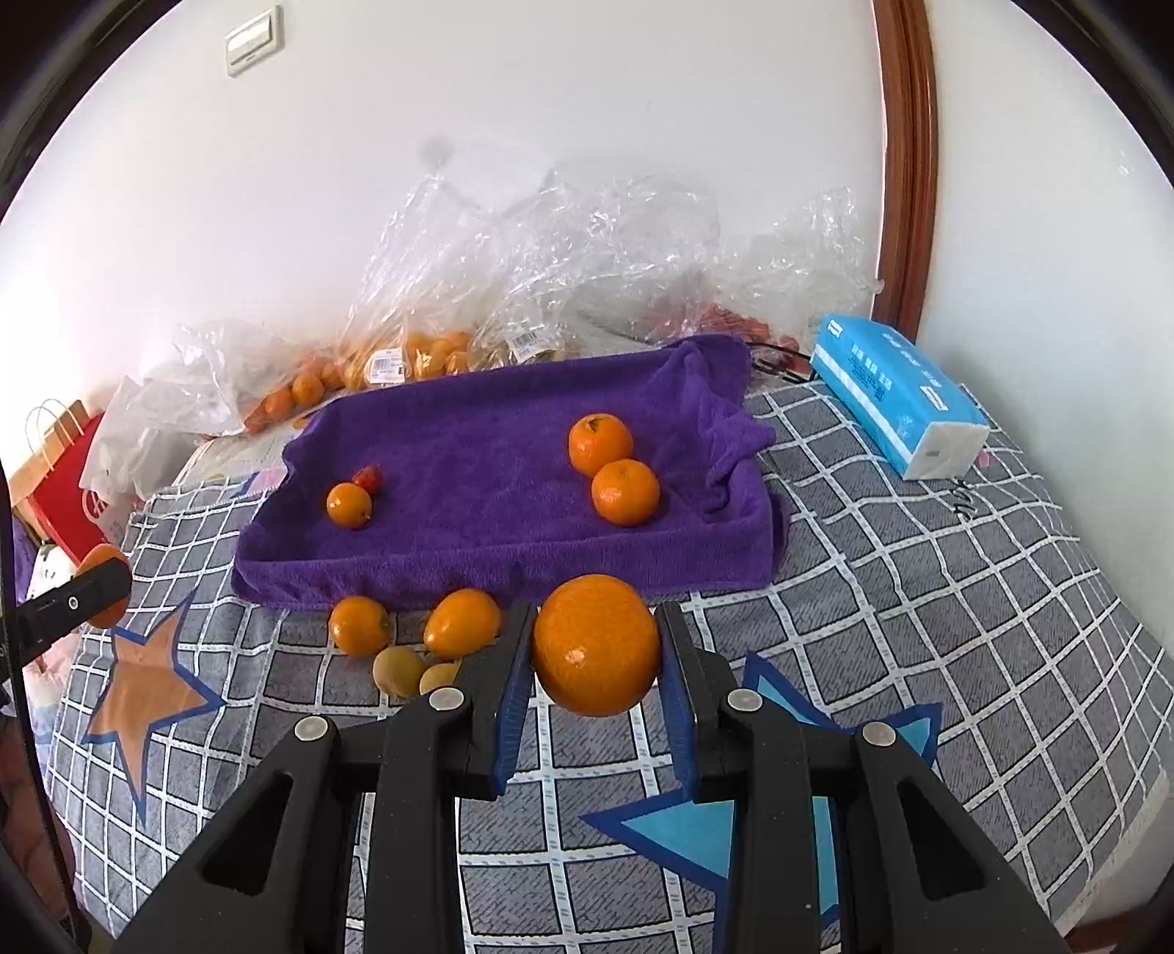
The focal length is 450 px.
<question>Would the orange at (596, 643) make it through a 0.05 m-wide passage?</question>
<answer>Yep.</answer>
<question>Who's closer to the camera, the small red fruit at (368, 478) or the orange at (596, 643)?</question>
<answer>orange</answer>
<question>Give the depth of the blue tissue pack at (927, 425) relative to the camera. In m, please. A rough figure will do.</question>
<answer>0.24</answer>
